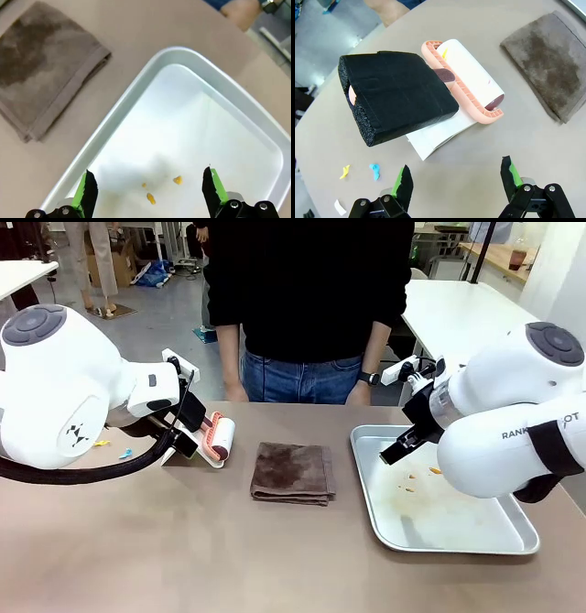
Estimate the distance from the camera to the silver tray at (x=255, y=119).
Approximately 10.8 inches.

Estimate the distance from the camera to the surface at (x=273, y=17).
Approximately 64.5 inches.

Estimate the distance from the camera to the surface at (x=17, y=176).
Approximately 8.5 inches.

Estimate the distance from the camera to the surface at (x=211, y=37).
Approximately 11.9 inches.

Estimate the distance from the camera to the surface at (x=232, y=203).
Approximately 3.8 inches.

